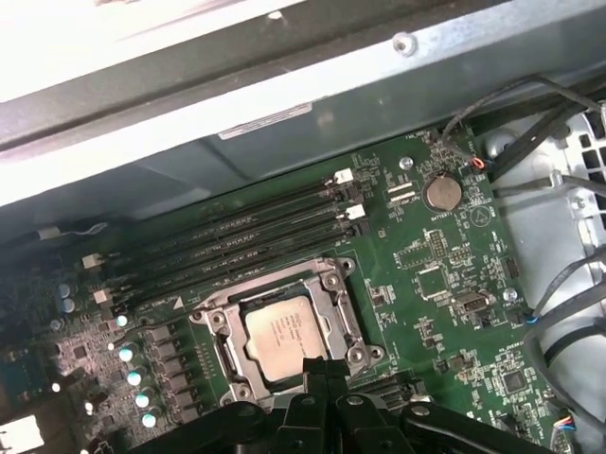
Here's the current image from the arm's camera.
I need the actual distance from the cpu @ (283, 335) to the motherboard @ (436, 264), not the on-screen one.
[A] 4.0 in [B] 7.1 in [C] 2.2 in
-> A
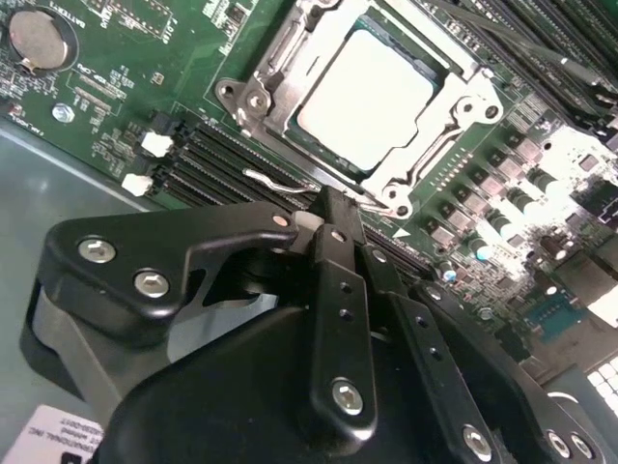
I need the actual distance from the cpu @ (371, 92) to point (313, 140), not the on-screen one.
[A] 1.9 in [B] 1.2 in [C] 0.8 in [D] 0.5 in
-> B
